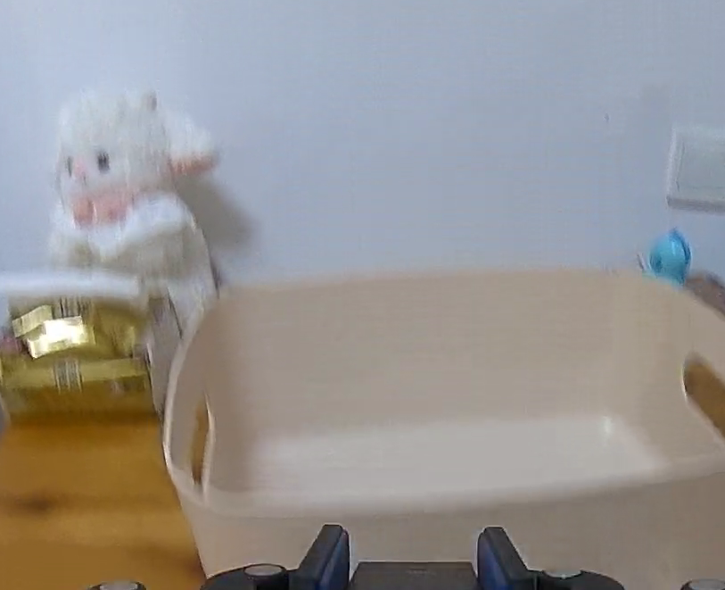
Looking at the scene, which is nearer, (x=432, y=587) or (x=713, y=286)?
(x=432, y=587)

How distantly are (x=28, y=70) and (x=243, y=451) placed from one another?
18.49 inches

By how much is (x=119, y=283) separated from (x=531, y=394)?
308 mm

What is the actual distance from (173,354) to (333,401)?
0.168m

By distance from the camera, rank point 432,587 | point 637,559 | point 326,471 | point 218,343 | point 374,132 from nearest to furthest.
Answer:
point 432,587, point 637,559, point 218,343, point 326,471, point 374,132

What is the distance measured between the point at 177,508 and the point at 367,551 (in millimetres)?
210

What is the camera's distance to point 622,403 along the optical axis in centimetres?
43.2

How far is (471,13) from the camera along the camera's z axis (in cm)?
62.4

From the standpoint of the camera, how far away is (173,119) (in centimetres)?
56.6

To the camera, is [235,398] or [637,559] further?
[235,398]

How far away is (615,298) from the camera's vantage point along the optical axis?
0.423 meters

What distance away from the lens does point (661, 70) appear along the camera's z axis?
0.653 m

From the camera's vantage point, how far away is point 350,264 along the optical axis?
0.713 meters

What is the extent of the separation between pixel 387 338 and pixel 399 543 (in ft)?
0.692

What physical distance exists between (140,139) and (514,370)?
14.34 inches

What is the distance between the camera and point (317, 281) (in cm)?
40.7

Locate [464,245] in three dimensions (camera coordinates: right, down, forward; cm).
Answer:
(10.9, -5.5, 71.5)

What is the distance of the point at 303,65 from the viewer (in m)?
0.633

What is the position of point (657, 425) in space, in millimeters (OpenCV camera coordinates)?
(191, 81, 397)

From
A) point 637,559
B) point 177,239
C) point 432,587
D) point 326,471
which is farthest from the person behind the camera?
point 177,239

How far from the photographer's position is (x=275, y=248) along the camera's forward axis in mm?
699

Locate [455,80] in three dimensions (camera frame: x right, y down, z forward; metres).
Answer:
(0.090, -0.219, 0.649)
